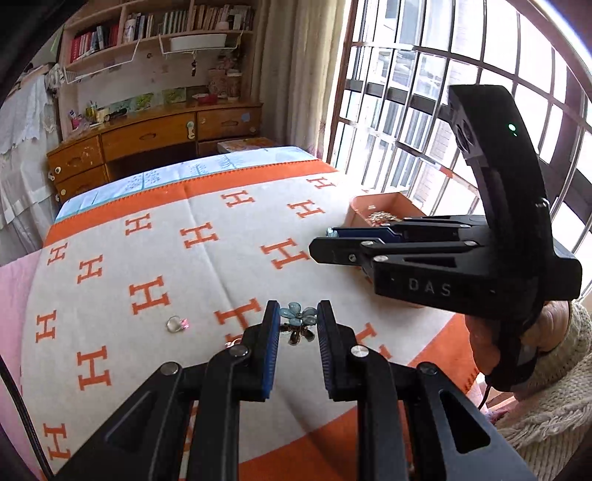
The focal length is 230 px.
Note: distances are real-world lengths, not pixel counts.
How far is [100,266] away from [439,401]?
1.158 ft

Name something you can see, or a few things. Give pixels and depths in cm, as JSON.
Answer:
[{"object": "pink stone", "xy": [177, 324], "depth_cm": 19.2}, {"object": "box", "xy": [382, 206], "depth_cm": 35.7}]

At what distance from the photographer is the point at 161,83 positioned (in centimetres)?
98.5

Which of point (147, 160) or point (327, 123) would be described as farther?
point (147, 160)

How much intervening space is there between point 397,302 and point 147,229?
356 millimetres

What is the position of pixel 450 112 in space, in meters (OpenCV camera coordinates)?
(0.097, -0.086, 0.097)

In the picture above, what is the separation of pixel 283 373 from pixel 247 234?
0.617ft

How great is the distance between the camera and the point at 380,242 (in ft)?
0.425

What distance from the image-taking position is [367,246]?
0.413 feet

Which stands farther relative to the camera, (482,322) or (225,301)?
(225,301)

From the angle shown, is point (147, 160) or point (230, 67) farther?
point (230, 67)

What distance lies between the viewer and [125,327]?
0.177m

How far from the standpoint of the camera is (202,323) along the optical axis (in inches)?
7.85

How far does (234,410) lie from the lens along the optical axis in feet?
0.167

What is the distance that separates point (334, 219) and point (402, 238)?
0.203 metres

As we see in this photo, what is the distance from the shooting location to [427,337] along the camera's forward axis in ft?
0.687

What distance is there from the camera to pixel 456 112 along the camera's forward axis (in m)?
0.081

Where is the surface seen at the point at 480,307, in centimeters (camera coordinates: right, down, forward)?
(7.5, 2.3, 6.7)
